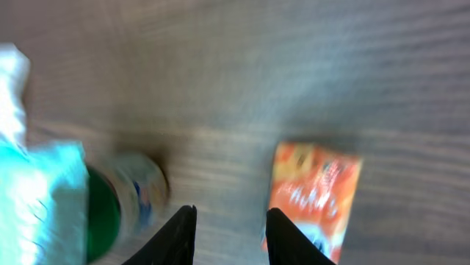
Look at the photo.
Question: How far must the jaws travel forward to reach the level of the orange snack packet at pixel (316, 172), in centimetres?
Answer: Around 5.3 cm forward.

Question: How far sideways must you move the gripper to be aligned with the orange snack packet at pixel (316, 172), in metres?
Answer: Estimate: 0.052 m to the right.

